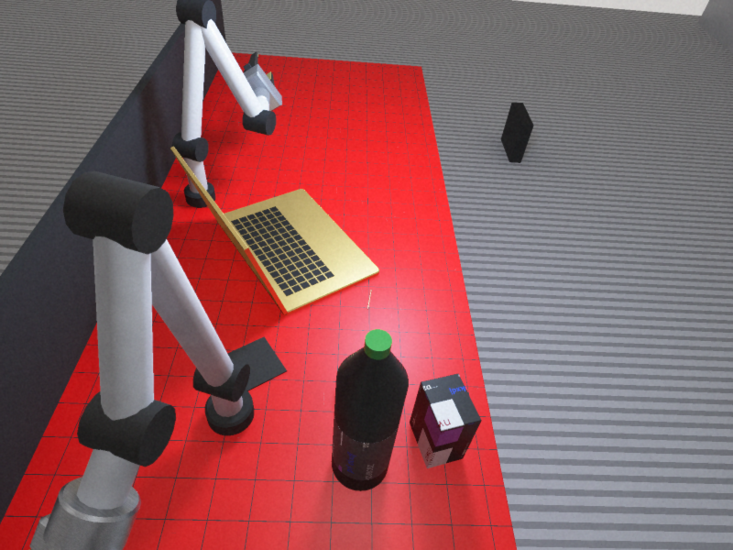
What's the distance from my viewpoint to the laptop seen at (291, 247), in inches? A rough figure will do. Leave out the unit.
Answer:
42
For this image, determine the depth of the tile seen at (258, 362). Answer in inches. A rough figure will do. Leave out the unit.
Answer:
34
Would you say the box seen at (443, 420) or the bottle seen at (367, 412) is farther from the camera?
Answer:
box
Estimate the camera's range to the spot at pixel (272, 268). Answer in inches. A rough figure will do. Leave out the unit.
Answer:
40
